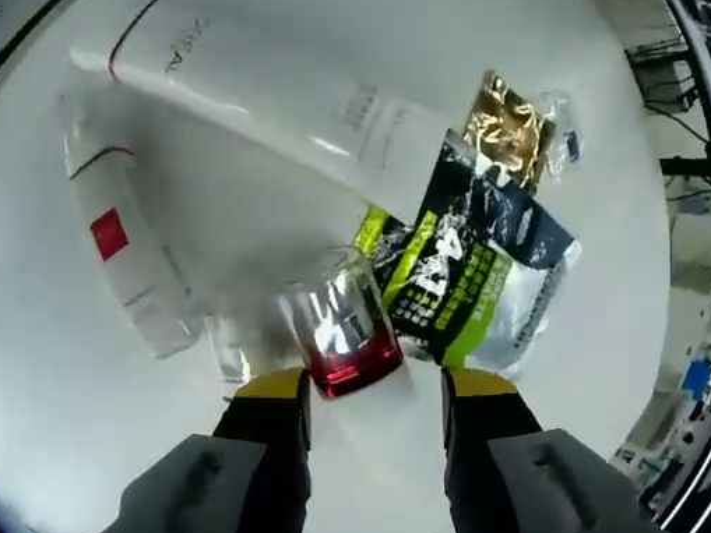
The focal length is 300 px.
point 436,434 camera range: 18.1 cm
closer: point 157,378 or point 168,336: point 168,336
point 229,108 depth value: 9.2 cm
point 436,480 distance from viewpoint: 19.7 cm
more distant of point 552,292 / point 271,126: point 552,292
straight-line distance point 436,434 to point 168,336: 17.9 cm
